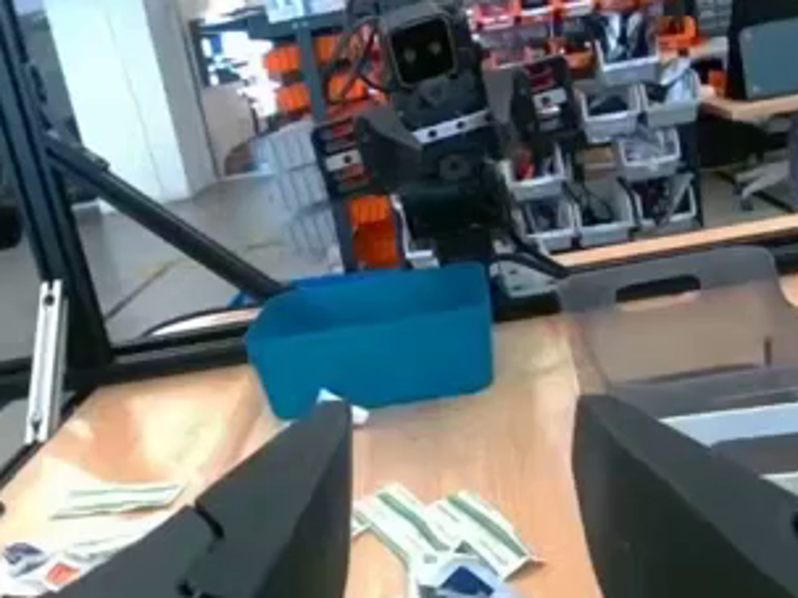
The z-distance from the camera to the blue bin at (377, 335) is 24.1 inches.
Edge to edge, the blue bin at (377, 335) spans 6.9 inches.
